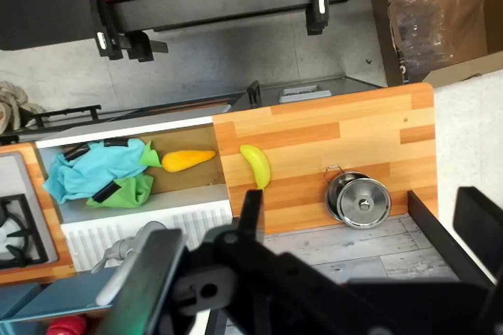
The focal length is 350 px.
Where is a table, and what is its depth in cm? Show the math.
Pixel: (306, 118)
Edges: (223, 171), (435, 149)
Size in pixels = √((435 - 223)² + (171 - 149)²) = 213 px
True size ≈ 39.4 cm
Distance = focal length × true size / size in pixels = 350 × 39.4 / 213 = 64.7 cm
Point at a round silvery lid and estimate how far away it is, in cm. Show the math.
Pixel: (373, 212)
Edges: (337, 203), (390, 203)
Size in pixels = 390 - 337 = 53 px
True size ≈ 9.3 cm
Distance = focal length × true size / size in pixels = 350 × 9.3 / 53 = 61.4 cm
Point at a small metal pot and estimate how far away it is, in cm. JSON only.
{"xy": [334, 196], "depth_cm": 64.6}
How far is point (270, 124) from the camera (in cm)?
63.3
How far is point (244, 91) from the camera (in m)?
1.187
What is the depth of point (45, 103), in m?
1.198
